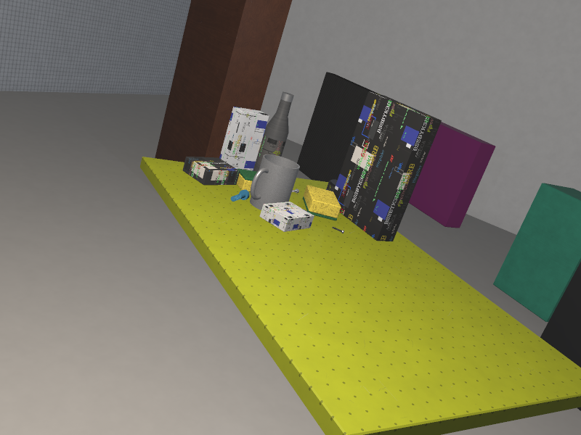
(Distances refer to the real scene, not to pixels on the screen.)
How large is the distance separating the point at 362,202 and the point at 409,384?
622mm

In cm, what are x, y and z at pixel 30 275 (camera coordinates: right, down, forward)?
(-85.6, 19.0, 182.4)

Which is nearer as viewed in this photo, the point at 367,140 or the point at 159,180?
the point at 159,180

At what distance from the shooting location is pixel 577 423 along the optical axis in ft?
6.578

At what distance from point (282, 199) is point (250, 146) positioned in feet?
0.749

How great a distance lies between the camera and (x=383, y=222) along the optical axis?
1265mm

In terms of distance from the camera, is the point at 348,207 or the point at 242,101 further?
the point at 242,101

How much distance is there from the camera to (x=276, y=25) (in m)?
2.397

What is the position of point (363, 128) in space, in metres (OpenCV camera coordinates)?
(0.176, -0.215, 1.339)

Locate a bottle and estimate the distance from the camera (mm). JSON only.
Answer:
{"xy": [276, 131], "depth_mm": 1394}

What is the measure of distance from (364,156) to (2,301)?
115.6 centimetres

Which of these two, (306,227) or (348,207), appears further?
(348,207)

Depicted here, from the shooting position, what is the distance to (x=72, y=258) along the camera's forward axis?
6.563 ft

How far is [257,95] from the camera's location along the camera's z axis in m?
2.501

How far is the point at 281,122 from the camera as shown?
1395 millimetres

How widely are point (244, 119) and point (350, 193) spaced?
1.032 feet

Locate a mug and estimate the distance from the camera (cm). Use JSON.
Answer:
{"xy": [273, 180], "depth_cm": 121.1}

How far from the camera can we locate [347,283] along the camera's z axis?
101.6 cm

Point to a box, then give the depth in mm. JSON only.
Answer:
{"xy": [210, 170], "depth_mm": 1270}

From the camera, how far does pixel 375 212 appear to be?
50.72 inches
